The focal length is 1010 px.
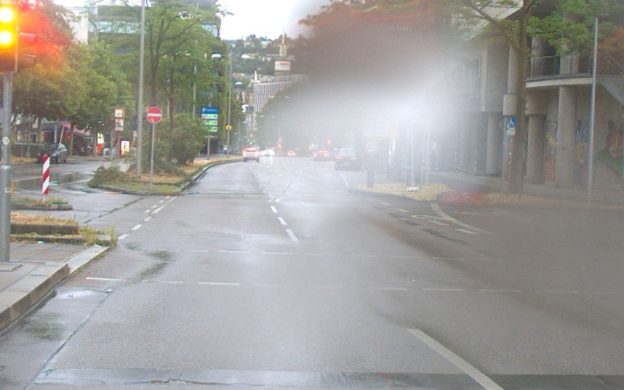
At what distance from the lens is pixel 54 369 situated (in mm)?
7428

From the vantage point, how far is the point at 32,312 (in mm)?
10033

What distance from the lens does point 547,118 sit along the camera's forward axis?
53178 mm

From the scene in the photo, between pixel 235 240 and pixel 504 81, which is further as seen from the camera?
pixel 504 81

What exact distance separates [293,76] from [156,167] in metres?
9.60

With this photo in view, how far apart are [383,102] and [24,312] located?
33.2 metres

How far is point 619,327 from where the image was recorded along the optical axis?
32.4 ft

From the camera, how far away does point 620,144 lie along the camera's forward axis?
45293 millimetres

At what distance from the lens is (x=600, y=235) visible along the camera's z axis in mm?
23075

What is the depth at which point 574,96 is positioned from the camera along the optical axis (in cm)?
4667

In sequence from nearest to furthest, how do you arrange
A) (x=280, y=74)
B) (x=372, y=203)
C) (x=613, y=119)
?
(x=372, y=203) < (x=280, y=74) < (x=613, y=119)

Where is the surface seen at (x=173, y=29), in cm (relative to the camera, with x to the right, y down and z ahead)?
(-699, -794, 5045)

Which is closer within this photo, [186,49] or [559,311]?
[559,311]

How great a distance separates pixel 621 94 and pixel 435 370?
125 feet

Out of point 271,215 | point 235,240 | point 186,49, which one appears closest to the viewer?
point 235,240

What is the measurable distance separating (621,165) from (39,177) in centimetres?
2778

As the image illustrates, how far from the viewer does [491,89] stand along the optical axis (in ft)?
219

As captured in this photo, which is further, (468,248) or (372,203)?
(372,203)

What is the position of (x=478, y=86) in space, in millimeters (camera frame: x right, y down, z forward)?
(11147, -7001, 68341)

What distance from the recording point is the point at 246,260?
15.3 metres

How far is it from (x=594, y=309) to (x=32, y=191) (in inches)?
764

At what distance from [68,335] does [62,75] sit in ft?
239

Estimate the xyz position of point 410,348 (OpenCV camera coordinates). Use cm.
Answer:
(82, 122, 852)
